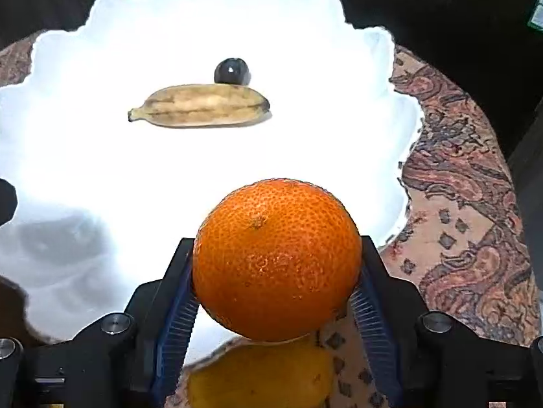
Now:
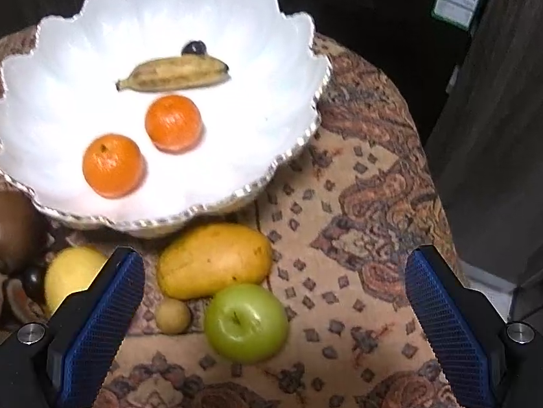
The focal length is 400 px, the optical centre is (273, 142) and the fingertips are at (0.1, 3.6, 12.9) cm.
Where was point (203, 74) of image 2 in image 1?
[233, 109]
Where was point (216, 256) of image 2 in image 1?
[262, 386]
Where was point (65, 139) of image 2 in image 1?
[65, 192]
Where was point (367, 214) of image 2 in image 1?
[453, 307]
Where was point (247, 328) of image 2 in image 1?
out of view
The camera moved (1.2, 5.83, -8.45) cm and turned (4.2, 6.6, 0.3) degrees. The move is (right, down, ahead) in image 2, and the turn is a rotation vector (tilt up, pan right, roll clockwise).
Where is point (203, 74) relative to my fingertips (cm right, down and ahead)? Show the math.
Match in image 1: (233, 109)
Lens distortion: small
Without the rotation = (233, 109) rotated by (-4.2, -6.6, -0.3) degrees = (186, 138)
Disparity in y = 138 - 74 = 64 px
Pixels from centre = 138 - 142 = -4 px
Depth = (focal length * move down - pixels from centre * move ahead) / disparity = (400 * 5.83 - (-4) * (-8.45)) / 64 = (2332 - 33.8) / 64 = 2298.2 / 64 = 35.9 cm
Right of the camera ~ -6.5 cm
Down from the camera ~ -6.2 cm
From the fingertips = (right, down, depth) - fingertips = (-6.5, -6.2, 35.9) - (0.1, 3.6, 12.9) = (-6.6, -9.8, 23.0) cm
Would closing now pinch that exact spot? no
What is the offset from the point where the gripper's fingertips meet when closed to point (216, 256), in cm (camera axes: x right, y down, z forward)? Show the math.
Match in image 1: (262, 386)
Lens distortion: too large to triangulate
Depth ~ 23.8 cm
Right of the camera ~ -3.5 cm
Down from the camera ~ 7.1 cm
From the fingertips = (right, down, depth) - fingertips = (-3.5, 7.1, 23.8) - (0.1, 3.6, 12.9) = (-3.6, 3.5, 10.9) cm
Would closing now pinch that exact spot? no
